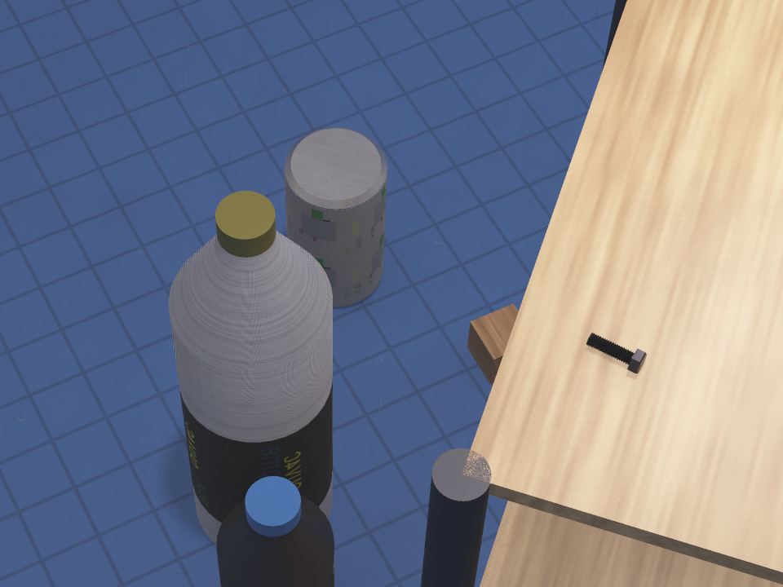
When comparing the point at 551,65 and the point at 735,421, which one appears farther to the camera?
the point at 551,65

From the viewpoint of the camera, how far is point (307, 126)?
134.1cm

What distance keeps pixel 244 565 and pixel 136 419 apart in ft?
0.747

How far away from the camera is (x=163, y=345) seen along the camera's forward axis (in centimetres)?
123.4

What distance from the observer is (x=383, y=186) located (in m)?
1.169

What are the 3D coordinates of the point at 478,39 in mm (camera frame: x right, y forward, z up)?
(66, 1392, 194)

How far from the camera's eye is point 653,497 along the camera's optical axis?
0.592 m

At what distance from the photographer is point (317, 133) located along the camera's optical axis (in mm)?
1182

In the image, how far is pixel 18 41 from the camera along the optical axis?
1.378 meters

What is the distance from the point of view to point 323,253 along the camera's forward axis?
119.7cm

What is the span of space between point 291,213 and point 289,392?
0.747ft

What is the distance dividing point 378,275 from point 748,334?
0.638 m

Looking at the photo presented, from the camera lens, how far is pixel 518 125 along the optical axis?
134.7 centimetres

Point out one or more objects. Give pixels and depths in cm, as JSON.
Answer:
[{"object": "bolt", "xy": [618, 352], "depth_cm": 61.5}, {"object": "bottle", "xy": [254, 361], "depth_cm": 95.1}]

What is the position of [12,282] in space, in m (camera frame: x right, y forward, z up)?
(-0.261, 1.258, 0.008)

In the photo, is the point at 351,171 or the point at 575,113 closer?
the point at 351,171

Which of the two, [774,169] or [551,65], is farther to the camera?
[551,65]

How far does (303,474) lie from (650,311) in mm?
472
